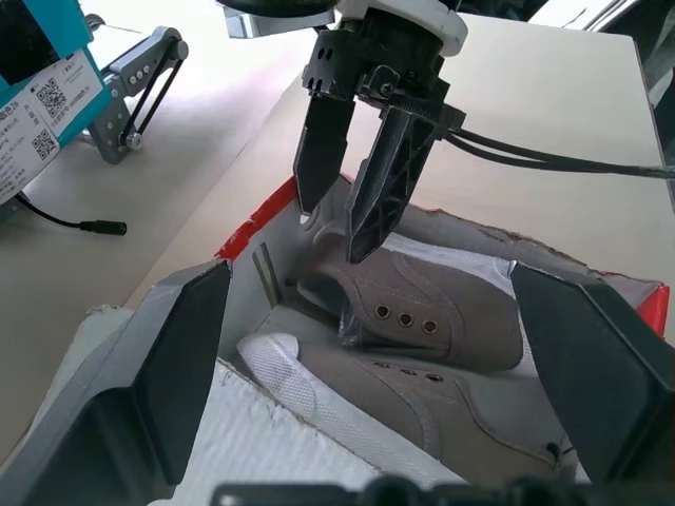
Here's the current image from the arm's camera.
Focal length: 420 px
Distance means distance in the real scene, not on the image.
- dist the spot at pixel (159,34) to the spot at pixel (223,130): 9.6 cm.
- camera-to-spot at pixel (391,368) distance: 20.0 cm.
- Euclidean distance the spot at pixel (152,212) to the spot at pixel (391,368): 24.1 cm.
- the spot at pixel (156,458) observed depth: 6.7 cm.
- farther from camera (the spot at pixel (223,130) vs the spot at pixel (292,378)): The spot at pixel (223,130).
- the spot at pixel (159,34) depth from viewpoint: 36.4 cm.
